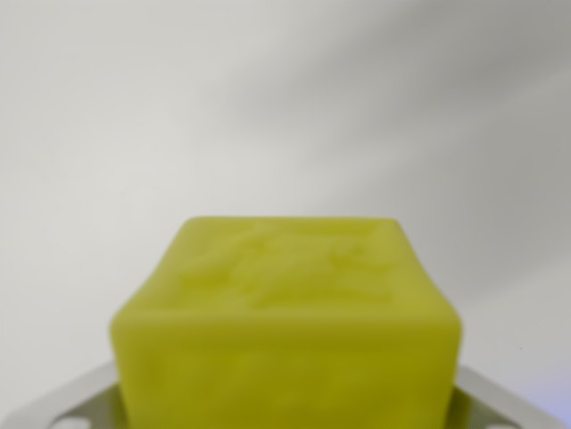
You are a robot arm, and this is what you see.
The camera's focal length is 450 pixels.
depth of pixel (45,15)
33.6 centimeters.
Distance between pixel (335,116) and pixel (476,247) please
It's about 16.4 centimeters.
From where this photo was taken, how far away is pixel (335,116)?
Roughly 35.6 centimeters.
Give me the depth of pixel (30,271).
Close to 39.7 centimeters.
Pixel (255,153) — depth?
36.5 centimeters.
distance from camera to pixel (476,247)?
It's about 38.5 centimeters away.
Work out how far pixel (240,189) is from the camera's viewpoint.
The depth is 37.4 centimeters.
